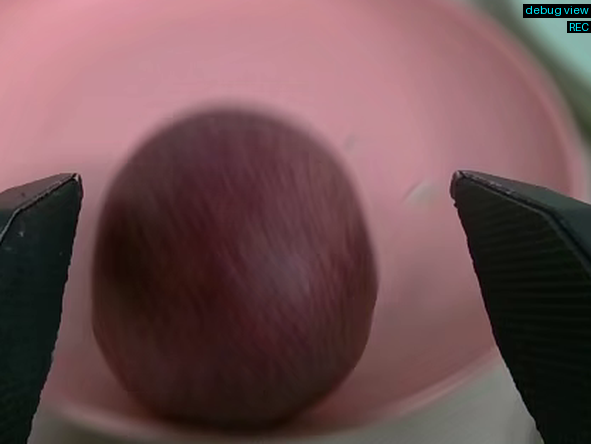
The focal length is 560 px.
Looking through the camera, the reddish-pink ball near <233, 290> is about 89 millimetres away.
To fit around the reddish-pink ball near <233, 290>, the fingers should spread 52 millimetres.
